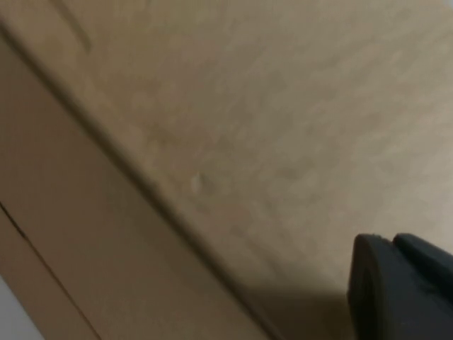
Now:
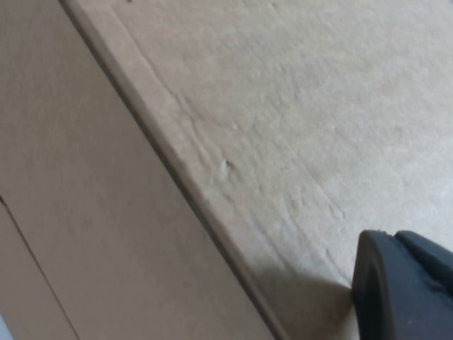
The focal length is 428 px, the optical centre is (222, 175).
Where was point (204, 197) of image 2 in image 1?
[179, 213]
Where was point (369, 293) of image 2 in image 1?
on the gripper
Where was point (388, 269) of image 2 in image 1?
on the gripper
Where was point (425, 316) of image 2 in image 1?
on the gripper
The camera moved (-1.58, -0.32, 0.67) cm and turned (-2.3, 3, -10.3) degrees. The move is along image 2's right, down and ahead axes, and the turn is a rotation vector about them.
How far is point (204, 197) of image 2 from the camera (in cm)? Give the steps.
Match in image 1: (179, 213)
Lens distortion: small
With the camera's turn undone = (179, 213) rotated by (2.3, -3, 10.3) degrees = (152, 186)
Parallax in x = 152 - 204 = -52 px
Pixels from centre = 152 - 222 = -70 px
Depth = (focal length * move right - pixels from centre * move ahead) / parallax = (428 * (-1.58) - (-70) * 0.67) / (-52) = (-676.24 - (-46.9)) / (-52) = -629.34 / (-52) = 12.1 cm
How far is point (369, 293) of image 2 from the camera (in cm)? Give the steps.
Match in image 1: it moves with the camera, so can't triangulate
Depth by eye: about 7.5 cm
